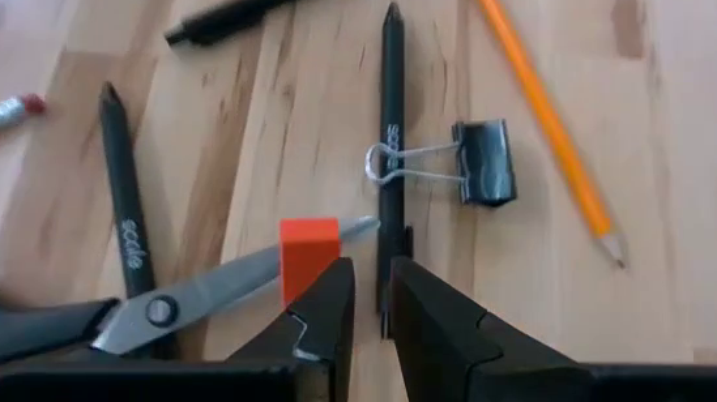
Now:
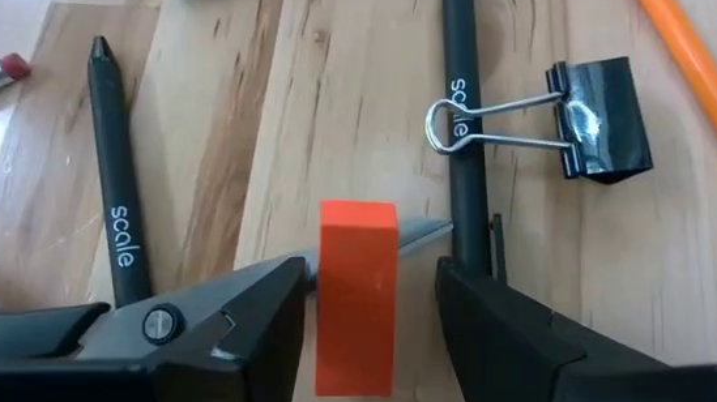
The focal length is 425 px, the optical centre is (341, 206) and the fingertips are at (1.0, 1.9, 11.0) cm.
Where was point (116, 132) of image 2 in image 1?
[124, 159]
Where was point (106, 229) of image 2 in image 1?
[117, 238]
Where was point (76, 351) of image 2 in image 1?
[99, 332]
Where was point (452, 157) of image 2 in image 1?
[382, 186]
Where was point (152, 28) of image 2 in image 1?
[150, 76]
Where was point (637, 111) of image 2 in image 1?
[508, 158]
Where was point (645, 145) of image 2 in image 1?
[513, 182]
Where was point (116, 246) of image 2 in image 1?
[126, 251]
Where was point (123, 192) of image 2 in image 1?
[130, 209]
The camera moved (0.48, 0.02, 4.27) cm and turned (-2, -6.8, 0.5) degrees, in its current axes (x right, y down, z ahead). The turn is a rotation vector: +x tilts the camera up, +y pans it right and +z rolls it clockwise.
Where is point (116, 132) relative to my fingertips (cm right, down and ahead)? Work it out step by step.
In image 1: (124, 159)
Lens distortion: small
Corrected for the turn = (124, 159) rotated by (2, 6.8, -0.5) degrees = (183, 148)
Parallax in x = 183 - 116 = 67 px
Pixels from centre = 183 - 341 = -158 px
Depth = (focal length · move right - pixels from centre · move ahead) / parallax = (425 · 0.48 - (-158) · 4.27) / 67 = (204 - (-674.66)) / 67 = 878.66 / 67 = 13.1 cm
Right of the camera = (x - centre x) · depth / focal length = (116 - 341) · 13.1 / 425 = -6.9 cm
Down from the camera = (y - centre y) · depth / focal length = (132 - 206) · 13.1 / 425 = -2.3 cm
From the fingertips = (right, down, depth) - fingertips = (-6.9, -2.3, 13.1) - (1.0, 1.9, 11.0) = (-7.9, -4.2, 2.1) cm
Between the fingers? no
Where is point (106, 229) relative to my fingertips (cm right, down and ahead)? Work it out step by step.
In image 1: (117, 238)
Lens distortion: small
Corrected for the turn = (117, 238) rotated by (2, 6.8, -0.5) degrees = (179, 223)
Parallax in x = 179 - 106 = 73 px
Pixels from centre = 179 - 341 = -162 px
Depth = (focal length · move right - pixels from centre · move ahead) / parallax = (425 · 0.48 - (-162) · 4.27) / 73 = (204 - (-691.74)) / 73 = 895.74 / 73 = 12.3 cm
Right of the camera = (x - centre x) · depth / focal length = (106 - 341) · 12.3 / 425 = -6.8 cm
Down from the camera = (y - centre y) · depth / focal length = (229 - 206) · 12.3 / 425 = 0.7 cm
From the fingertips = (right, down, depth) - fingertips = (-6.8, 0.7, 12.3) - (1.0, 1.9, 11.0) = (-7.8, -1.2, 1.3) cm
Between the fingers? no
